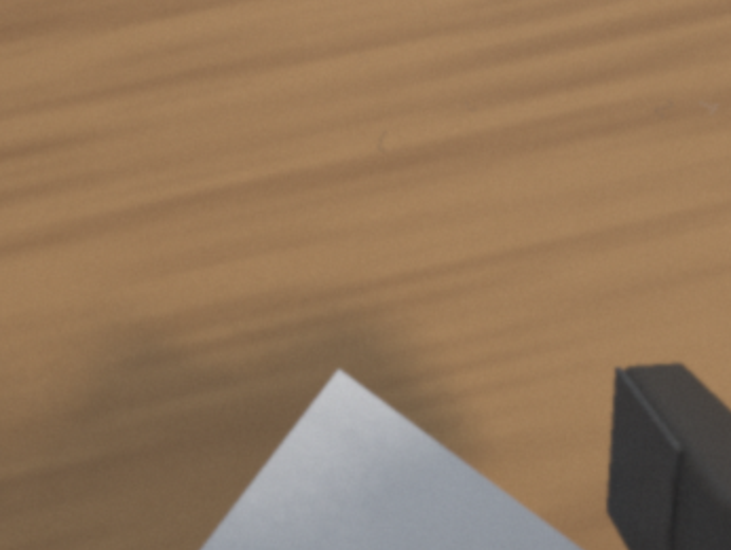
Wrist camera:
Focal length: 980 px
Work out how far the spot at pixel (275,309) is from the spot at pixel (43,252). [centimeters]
3.9cm

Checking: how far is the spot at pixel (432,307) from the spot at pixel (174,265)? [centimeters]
4.1cm

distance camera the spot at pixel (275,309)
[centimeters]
15.2cm

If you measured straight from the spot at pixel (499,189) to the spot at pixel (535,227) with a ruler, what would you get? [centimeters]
0.8cm

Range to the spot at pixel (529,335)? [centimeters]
15.1cm

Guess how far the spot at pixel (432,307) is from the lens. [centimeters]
15.2cm

